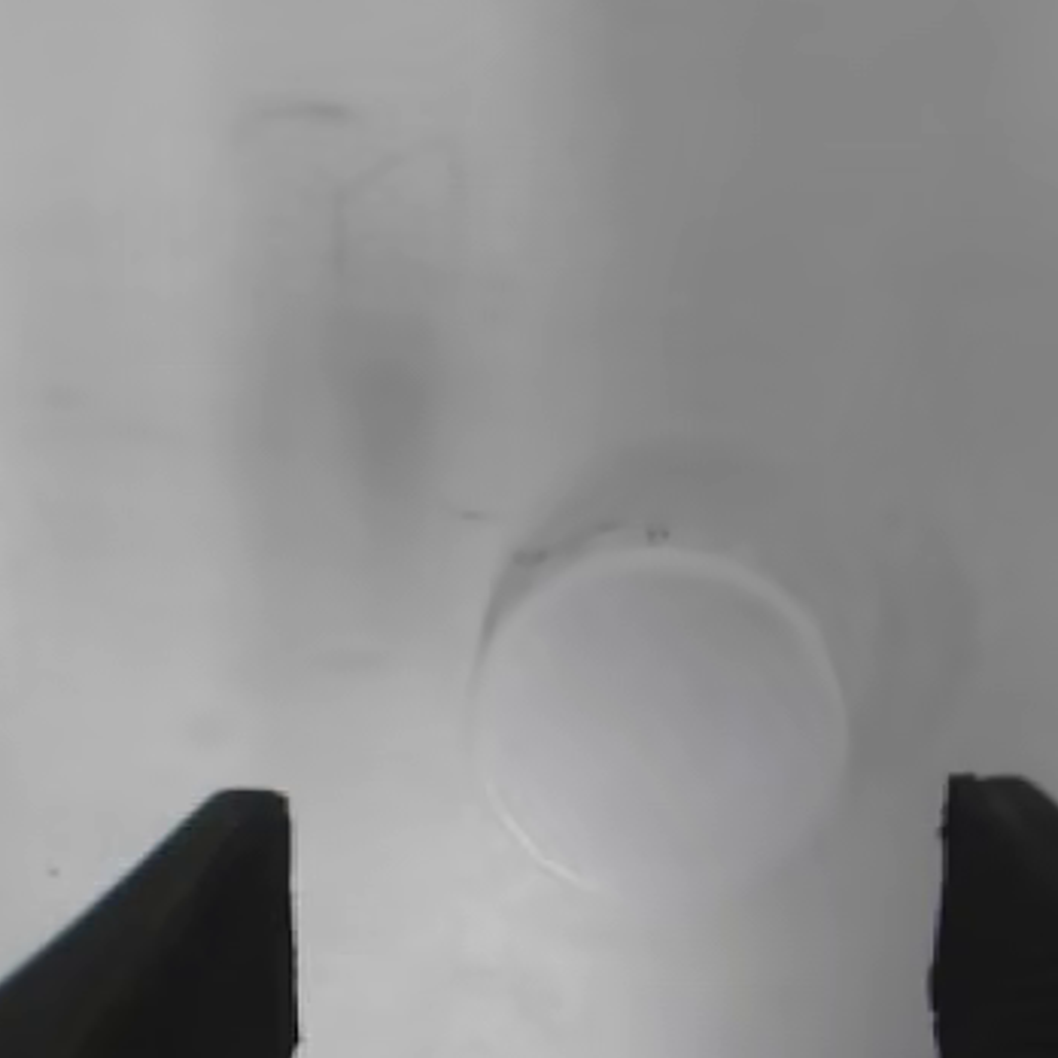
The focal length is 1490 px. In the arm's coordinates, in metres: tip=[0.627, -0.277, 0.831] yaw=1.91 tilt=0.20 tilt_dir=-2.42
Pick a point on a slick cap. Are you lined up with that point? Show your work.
Slick cap: at (661, 715)
Spot straight below the gripper: (642, 730)
Offset right in the picture ≈ 0.003 m
Offset up in the picture ≈ 0.001 m
Picture right, in the arm's axes = (cos(yaw), sin(yaw)) = (cos(1.91), sin(1.91)) = (-0.333, 0.943)
Picture up, in the arm's axes = (-sin(yaw), cos(yaw)) = (-0.943, -0.333)
Move = offset right · picture right + offset up · picture up = 0.003 · (-0.333, 0.943) + 0.001 · (-0.943, -0.333) = (-0.002, 0.002) m
New position = tip + move = (0.627, -0.277) + (-0.002, 0.002) = (0.625, -0.275) m
Length of the move = √((-0.002)² + 0.002²) = 0.003 m
Lined up (within 0.02 m)? 0.003 < 0.02, so yes
